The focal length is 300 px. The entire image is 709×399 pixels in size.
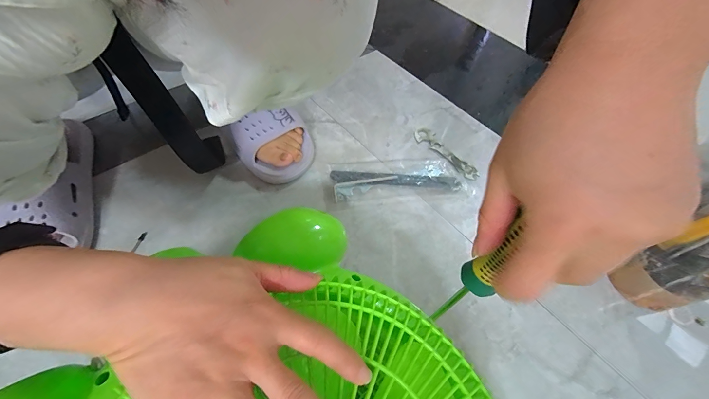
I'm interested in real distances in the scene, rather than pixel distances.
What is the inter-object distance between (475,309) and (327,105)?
16.05 inches

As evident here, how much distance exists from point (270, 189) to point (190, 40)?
274 mm

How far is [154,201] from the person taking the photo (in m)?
0.428

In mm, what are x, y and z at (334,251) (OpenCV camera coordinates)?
(-21, 56, 327)

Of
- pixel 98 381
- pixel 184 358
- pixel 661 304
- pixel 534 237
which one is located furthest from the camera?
pixel 661 304

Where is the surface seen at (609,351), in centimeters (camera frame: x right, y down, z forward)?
(30.4, 18.1, 36.1)

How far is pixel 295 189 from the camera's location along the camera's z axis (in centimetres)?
44.9

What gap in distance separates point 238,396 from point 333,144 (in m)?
0.397

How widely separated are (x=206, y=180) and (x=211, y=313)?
32.6 cm

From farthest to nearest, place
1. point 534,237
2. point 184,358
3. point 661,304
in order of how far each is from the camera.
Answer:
point 661,304 > point 184,358 > point 534,237

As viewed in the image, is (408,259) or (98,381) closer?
(98,381)

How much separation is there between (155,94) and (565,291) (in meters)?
0.523

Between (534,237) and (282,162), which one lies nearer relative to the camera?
(534,237)

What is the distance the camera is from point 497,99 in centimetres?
58.7

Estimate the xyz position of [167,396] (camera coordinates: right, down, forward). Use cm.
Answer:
(-9.1, 9.6, 14.8)

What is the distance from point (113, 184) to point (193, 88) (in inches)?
11.83

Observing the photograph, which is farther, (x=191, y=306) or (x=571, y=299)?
(x=571, y=299)

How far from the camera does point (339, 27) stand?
17.1cm

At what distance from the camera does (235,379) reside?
0.157 metres

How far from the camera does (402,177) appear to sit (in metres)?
0.460

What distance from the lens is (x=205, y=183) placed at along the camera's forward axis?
17.41 inches

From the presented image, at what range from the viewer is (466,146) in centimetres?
52.8

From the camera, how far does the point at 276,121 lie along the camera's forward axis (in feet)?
1.495
